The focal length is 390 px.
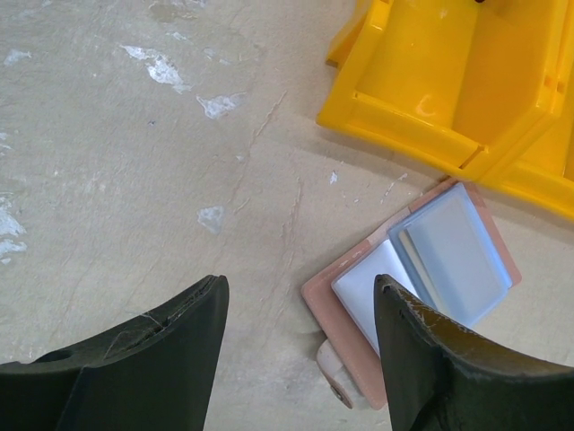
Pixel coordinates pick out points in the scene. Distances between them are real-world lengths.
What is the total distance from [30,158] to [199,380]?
17.3 centimetres

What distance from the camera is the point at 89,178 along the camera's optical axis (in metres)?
0.226

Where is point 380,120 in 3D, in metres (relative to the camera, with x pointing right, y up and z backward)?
(0.057, 0.057, -0.228)

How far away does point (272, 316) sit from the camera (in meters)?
0.251

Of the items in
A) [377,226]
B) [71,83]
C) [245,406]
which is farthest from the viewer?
[377,226]

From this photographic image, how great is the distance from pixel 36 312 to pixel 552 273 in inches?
14.81

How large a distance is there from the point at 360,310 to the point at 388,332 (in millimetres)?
137

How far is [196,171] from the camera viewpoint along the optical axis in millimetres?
241

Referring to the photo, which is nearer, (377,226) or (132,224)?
(132,224)

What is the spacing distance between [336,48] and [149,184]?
0.461 feet

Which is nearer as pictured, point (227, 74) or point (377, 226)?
point (227, 74)

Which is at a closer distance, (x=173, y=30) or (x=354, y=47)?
(x=354, y=47)

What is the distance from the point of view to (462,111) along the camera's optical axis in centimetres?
27.7

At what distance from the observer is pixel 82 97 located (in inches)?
8.89

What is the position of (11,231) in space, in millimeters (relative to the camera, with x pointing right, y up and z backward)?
(-147, -8, -217)

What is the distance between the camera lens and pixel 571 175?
302 mm

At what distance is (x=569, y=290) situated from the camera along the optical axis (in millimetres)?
316

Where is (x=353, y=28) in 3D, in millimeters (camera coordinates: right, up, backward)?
(36, 101, -206)

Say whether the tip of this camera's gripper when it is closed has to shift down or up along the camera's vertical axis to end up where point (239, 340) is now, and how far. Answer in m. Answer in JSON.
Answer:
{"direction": "down", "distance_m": 0.053}

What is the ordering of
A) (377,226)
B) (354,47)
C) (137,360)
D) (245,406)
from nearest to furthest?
(137,360) < (354,47) < (245,406) < (377,226)

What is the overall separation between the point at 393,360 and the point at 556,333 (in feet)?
0.961

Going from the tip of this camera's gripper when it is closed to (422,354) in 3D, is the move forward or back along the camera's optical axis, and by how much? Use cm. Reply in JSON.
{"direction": "back", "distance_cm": 6.8}

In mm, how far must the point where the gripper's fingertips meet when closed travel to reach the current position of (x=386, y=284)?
35

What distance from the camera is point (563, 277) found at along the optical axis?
12.37 inches

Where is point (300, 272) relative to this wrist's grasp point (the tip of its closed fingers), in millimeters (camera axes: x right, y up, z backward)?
(5, -11, -108)

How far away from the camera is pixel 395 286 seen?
0.123 meters

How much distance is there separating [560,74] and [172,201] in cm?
24.2
